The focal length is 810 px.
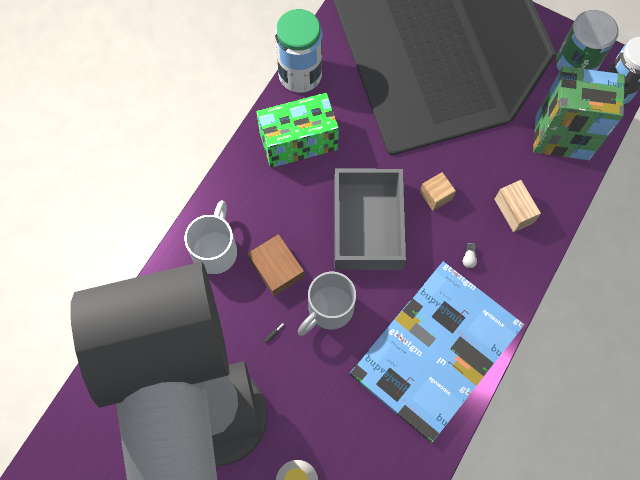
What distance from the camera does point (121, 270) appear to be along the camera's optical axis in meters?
2.277

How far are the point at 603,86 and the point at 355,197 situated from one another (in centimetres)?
42.0

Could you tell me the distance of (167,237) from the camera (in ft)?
4.302

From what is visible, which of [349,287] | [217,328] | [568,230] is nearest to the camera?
[217,328]

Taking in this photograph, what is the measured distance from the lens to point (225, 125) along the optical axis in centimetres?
242.5

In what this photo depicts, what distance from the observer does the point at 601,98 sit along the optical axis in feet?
3.984

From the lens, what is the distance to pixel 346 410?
122.2 cm

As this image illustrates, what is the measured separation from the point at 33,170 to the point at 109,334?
1.835 meters

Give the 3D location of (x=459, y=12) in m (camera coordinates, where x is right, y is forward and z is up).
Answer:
(0.249, 1.437, 0.406)

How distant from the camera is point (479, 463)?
2109 mm

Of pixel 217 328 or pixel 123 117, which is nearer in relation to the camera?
pixel 217 328

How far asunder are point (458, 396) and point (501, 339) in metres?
0.112

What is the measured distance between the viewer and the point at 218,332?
2.429ft

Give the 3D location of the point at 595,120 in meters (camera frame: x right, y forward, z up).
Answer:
(0.421, 1.231, 0.183)

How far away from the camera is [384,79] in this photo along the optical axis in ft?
4.571

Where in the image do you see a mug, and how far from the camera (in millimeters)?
(329, 302), 1272 millimeters

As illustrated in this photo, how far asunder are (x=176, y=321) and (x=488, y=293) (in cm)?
70.7

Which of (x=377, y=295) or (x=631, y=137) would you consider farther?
(x=631, y=137)
